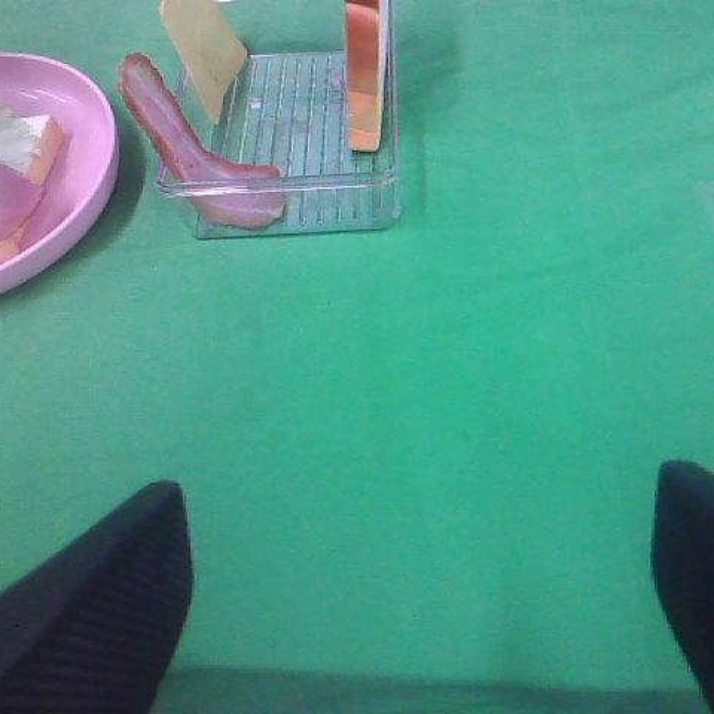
Using the gripper's own axes, the move from the fingertips to the bacon strip at <149, 100> is 5.0 in left, 1.8 in up and 12.1 in forward.
The camera's distance to the yellow cheese slice at <211, 52> comes out to 18.9 in.
You point straight at the yellow cheese slice at <211, 52> after moving 4.6 in left and 2.6 in up.
